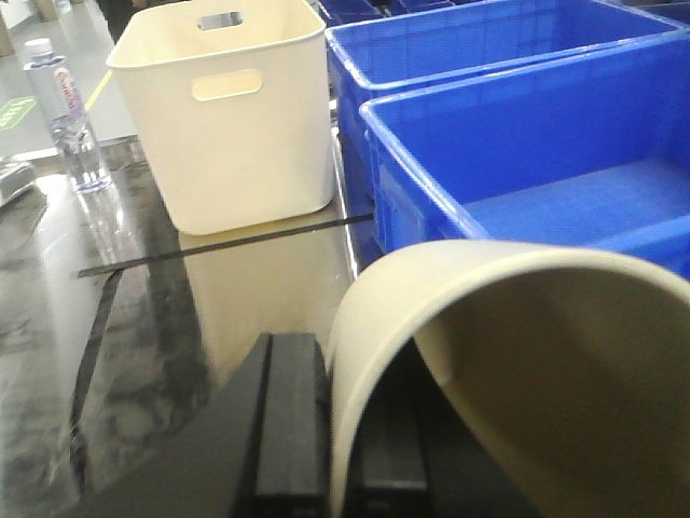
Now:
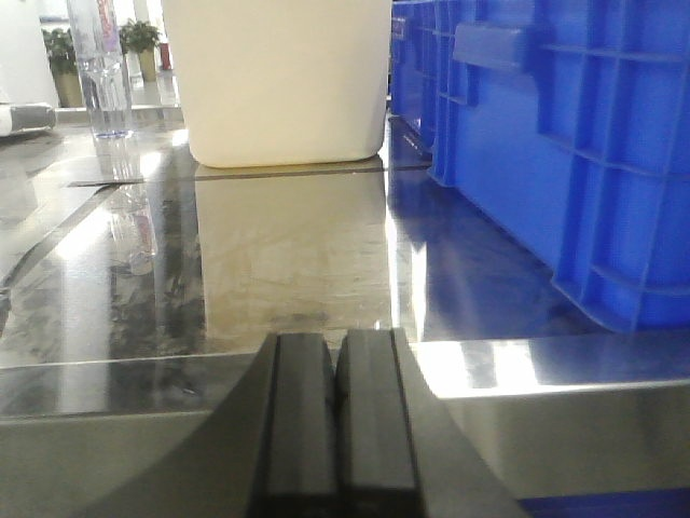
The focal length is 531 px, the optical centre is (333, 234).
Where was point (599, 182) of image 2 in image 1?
hidden
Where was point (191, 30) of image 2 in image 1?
[160, 138]
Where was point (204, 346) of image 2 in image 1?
hidden
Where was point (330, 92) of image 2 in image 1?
[285, 167]
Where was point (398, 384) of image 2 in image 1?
on the gripper
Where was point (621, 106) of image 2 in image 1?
hidden
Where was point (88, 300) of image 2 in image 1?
[141, 428]
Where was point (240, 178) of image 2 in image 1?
[221, 249]
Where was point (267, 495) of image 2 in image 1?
on the gripper
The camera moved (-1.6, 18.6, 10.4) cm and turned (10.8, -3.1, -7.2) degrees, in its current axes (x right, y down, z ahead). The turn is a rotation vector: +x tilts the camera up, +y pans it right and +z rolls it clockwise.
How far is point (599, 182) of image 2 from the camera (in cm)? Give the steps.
In image 1: hidden, so can't triangulate
Estimated depth: about 26.0 cm
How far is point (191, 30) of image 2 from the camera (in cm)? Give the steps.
In image 1: (160, 138)
Lens distortion: small
Corrected for the turn = (160, 138) rotated by (-10.8, 3.1, 7.2) degrees = (201, 221)
Disparity in y = 221 - 30 = 191 px
Pixels from centre = 221 - 234 = -13 px
Depth = (focal length * move down - pixels from centre * move ahead) / disparity = (531 * 18.6 - (-13) * 10.4) / 191 = (9876.6 - (-135.2)) / 191 = 10011.8 / 191 = 52.4 cm
